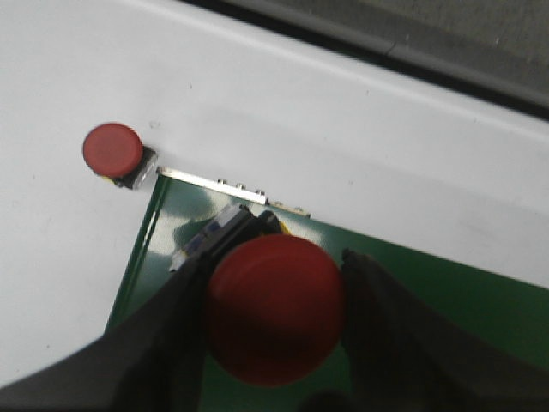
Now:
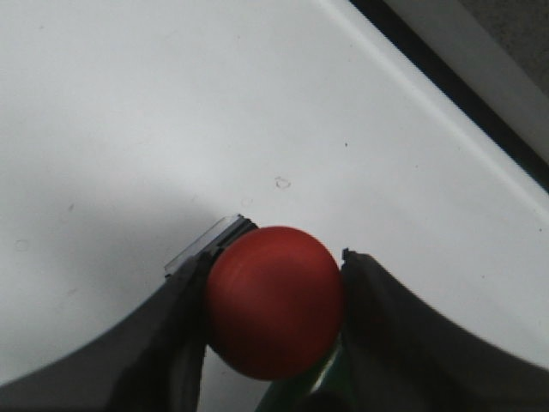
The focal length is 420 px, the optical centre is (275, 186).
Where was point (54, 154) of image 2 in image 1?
[14, 151]
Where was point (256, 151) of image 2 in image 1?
[130, 109]
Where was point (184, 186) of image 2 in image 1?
hidden
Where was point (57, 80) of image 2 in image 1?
[1, 112]
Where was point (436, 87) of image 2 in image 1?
[247, 21]
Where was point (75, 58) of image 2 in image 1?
[6, 97]
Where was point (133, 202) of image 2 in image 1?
[65, 163]
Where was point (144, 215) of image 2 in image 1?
[74, 168]
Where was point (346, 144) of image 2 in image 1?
[191, 83]
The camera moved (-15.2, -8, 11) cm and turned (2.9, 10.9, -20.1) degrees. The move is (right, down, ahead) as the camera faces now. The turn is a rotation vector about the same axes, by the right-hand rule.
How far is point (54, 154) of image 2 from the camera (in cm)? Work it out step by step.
Match in image 1: (14, 151)
Lens distortion: small
Corrected for the turn = (14, 151) rotated by (-2.9, -10.9, 20.1) degrees = (-78, 54)
Shift in x = -78 − 54 = -132 px
Pixels from centre = -78 − 275 = -353 px
Depth = (focal length × move right − pixels from centre × move ahead) / shift = (420 × (-15.2) − (-353) × 11) / (-132) = (-6384 − (-3883)) / (-132) = -2501 / (-132) = 18.9 cm
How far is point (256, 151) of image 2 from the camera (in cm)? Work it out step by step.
Match in image 1: (130, 109)
Lens distortion: small
Corrected for the turn = (130, 109) rotated by (-2.9, -10.9, 20.1) degrees = (73, 62)
Shift in x = 73 − 256 = -183 px
Pixels from centre = 73 − 275 = -202 px
Depth = (focal length × move right − pixels from centre × move ahead) / shift = (420 × (-15.2) − (-202) × 11) / (-183) = (-6384 − (-2222)) / (-183) = -4162 / (-183) = 22.7 cm
